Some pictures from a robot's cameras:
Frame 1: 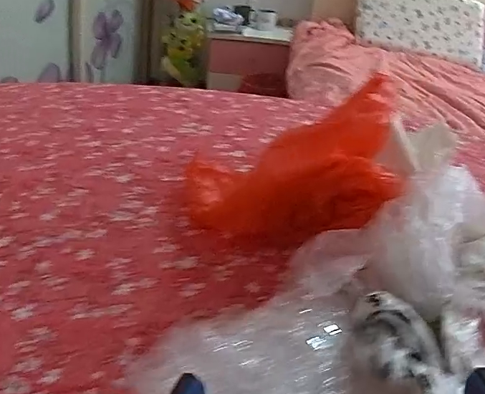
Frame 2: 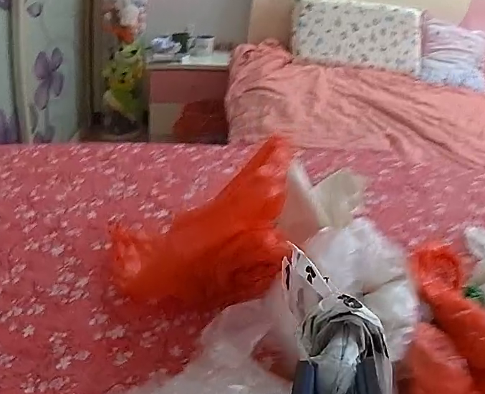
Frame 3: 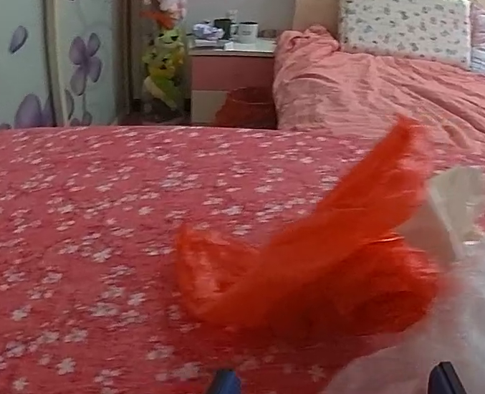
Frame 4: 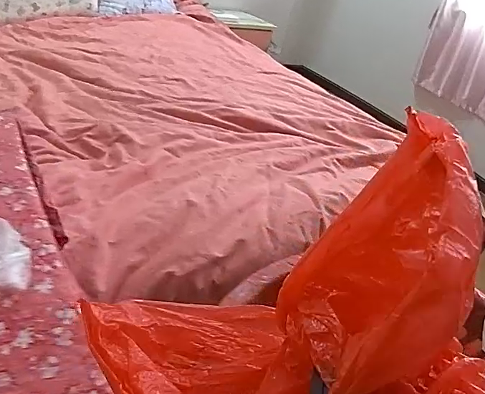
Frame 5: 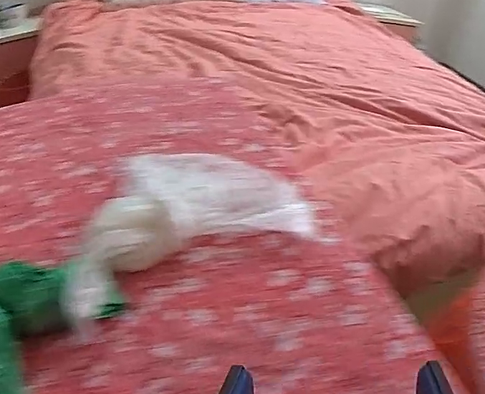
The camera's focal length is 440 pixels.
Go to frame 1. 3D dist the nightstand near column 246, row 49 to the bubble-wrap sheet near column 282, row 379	2061 mm
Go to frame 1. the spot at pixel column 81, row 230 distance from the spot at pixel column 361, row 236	185 mm
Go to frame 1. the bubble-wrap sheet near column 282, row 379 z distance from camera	161 mm
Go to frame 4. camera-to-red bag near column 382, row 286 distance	104 mm
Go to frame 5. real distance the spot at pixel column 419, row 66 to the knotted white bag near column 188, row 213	1502 mm
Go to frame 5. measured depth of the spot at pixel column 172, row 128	371 mm
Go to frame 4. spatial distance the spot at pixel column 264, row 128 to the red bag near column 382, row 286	1074 mm
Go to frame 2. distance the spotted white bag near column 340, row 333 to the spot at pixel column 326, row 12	2230 mm
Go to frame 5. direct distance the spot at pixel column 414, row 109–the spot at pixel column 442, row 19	2254 mm
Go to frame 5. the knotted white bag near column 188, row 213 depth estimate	246 mm
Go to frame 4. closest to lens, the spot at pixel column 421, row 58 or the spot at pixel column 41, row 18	the spot at pixel column 41, row 18
